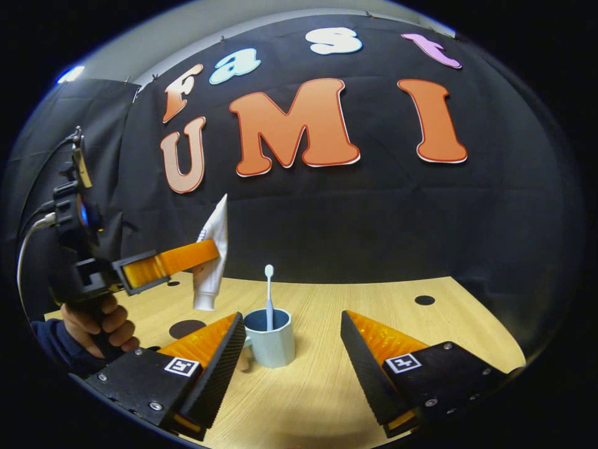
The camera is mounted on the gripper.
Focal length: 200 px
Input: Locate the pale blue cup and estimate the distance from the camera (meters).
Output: (270, 342), 0.218 m
